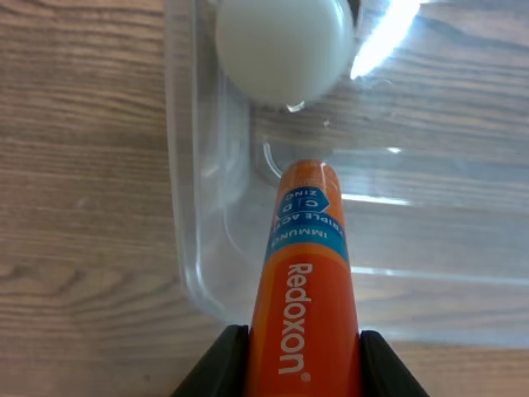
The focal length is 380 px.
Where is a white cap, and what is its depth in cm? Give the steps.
Position in the image: (284, 39)
Opposite edges: (218, 52), (351, 52)
Size in pixels = 351 − 218 = 133 px
Physical size ≈ 2.8 cm
Depth = focal length × physical size / size in pixels = 380 × 2.8 / 133 = 8.0 cm
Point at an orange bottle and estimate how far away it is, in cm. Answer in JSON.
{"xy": [303, 384], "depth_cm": 6.9}
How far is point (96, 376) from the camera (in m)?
0.280
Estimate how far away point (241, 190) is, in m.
0.217
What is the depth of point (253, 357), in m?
0.080
